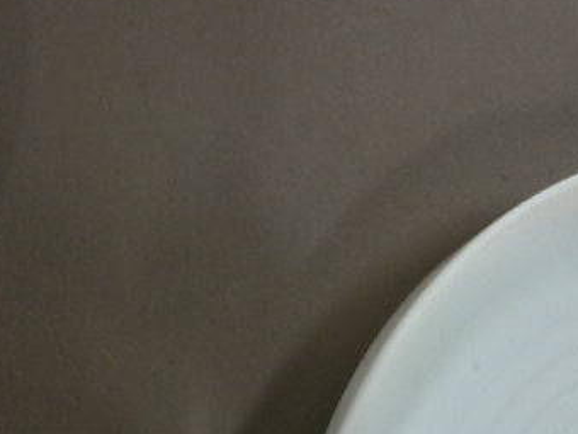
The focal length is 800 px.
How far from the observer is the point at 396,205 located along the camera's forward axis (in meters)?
0.159

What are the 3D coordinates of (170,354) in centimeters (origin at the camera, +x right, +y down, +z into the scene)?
(-2.1, 2.5, 14.2)

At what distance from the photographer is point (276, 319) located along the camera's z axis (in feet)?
0.490

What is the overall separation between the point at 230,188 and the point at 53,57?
0.039 metres

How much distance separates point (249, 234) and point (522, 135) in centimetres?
6.4

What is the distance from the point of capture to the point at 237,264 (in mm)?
147

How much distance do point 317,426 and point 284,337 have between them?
18 mm

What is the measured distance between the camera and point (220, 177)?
5.76 inches

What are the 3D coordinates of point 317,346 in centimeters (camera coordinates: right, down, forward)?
(0.5, 2.4, 15.2)

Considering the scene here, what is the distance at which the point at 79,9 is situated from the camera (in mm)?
138

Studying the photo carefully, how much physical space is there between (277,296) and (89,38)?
0.189ft

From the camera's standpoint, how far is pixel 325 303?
0.153m

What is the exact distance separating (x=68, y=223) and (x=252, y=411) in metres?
0.048

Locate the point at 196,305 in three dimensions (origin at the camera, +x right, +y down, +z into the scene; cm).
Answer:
(-1.7, 1.6, 14.4)

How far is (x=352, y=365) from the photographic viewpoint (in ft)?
0.507

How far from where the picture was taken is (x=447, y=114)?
163 mm

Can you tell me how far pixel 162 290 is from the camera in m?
0.142
